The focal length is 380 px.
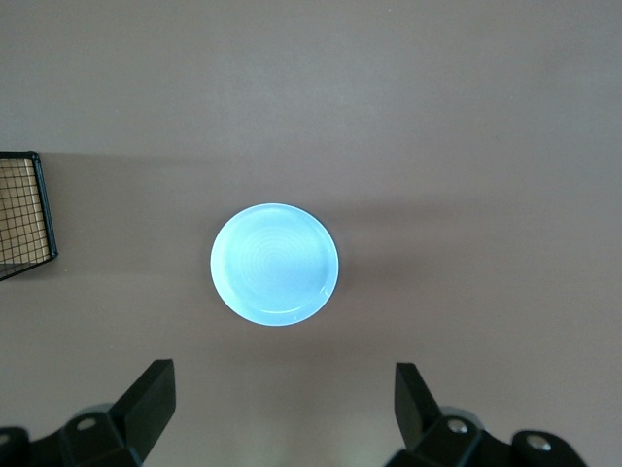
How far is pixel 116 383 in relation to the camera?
2.003ft

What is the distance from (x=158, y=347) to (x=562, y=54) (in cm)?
71.9

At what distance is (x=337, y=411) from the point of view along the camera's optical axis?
61.4cm

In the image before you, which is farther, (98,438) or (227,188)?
(227,188)

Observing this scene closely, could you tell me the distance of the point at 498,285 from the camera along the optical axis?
22.16 inches

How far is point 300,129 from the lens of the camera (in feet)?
1.709

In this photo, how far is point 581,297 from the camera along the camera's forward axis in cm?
56.5

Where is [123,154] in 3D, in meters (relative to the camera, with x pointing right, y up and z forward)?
(-0.270, 0.115, 0.532)

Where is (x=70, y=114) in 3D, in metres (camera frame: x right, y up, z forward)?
(-0.340, 0.169, 0.521)

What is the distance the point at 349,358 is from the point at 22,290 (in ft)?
1.706

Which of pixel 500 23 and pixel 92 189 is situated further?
pixel 92 189

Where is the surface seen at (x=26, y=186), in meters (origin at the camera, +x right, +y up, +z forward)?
(-0.402, 0.068, 0.522)

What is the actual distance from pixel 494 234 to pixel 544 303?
0.138 m

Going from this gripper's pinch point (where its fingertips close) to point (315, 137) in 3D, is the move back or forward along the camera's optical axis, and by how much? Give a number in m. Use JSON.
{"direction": "forward", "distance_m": 0.359}

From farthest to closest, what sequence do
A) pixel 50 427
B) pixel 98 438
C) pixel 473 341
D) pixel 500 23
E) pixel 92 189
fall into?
pixel 50 427, pixel 473 341, pixel 92 189, pixel 500 23, pixel 98 438

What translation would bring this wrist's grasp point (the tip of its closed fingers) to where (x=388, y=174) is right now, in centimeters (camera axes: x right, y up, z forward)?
(11.6, 14.5, 36.8)

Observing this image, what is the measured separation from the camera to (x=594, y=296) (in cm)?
56.4

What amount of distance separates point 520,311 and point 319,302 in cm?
30.9

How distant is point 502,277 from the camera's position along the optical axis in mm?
561

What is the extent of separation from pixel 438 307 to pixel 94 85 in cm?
58.8

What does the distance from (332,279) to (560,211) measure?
0.343m

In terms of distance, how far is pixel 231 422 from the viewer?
62.3 centimetres

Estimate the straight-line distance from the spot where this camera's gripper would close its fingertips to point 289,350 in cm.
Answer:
44.8

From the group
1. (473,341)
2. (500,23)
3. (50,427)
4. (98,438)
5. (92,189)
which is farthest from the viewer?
(50,427)

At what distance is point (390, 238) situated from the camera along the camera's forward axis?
0.552 meters

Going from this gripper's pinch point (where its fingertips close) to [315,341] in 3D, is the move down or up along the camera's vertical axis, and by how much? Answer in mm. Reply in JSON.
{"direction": "down", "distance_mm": 106}

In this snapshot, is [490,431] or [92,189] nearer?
[92,189]
